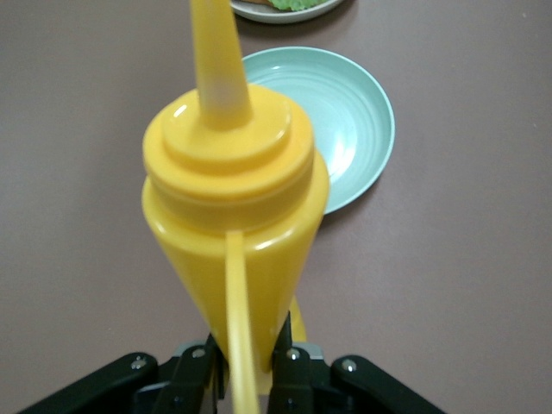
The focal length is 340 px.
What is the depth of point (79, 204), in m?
0.332
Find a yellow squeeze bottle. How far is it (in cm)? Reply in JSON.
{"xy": [235, 196], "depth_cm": 6.9}
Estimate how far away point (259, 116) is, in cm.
7.4
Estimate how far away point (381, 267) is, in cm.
28.2
